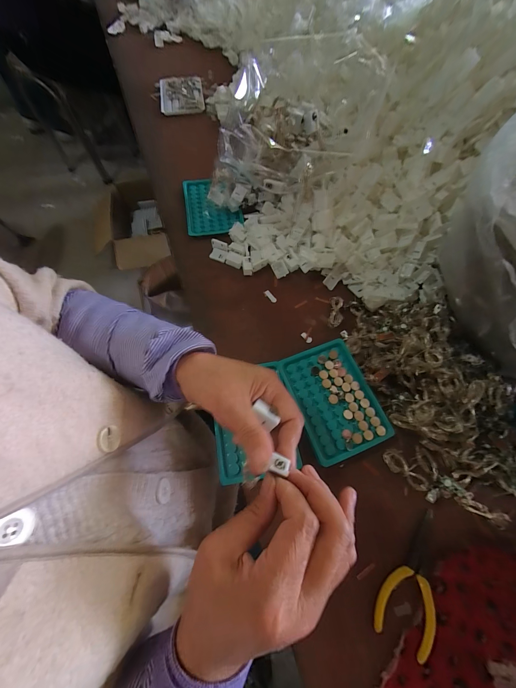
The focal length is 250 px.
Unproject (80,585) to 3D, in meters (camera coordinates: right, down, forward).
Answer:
(-0.116, 0.158, 0.165)

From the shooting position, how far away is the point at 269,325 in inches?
14.67

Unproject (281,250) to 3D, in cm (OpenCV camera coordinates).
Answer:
(3.7, -15.0, 40.2)

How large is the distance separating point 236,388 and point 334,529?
118 millimetres

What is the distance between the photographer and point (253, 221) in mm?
422

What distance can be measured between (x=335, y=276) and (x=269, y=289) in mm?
106

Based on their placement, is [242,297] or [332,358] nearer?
[332,358]

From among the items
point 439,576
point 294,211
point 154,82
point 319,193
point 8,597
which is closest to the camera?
point 8,597

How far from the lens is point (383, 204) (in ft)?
1.295

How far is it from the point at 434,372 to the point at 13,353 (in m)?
0.407

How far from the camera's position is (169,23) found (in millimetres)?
716

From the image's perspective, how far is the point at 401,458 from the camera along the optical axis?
0.985ft

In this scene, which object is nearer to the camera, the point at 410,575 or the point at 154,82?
the point at 410,575

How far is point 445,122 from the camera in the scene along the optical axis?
348mm

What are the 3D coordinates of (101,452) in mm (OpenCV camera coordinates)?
(-133, 92, 214)

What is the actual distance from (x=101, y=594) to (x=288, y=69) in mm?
852

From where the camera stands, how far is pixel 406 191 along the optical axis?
357 mm

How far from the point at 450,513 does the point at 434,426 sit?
0.319 feet

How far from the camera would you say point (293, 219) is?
0.415 meters

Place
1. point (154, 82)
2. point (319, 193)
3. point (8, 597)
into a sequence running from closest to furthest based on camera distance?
1. point (8, 597)
2. point (319, 193)
3. point (154, 82)

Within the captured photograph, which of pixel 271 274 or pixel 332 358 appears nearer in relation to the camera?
pixel 332 358

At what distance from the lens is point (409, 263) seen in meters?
0.378

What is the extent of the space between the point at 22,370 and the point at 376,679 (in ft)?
1.323
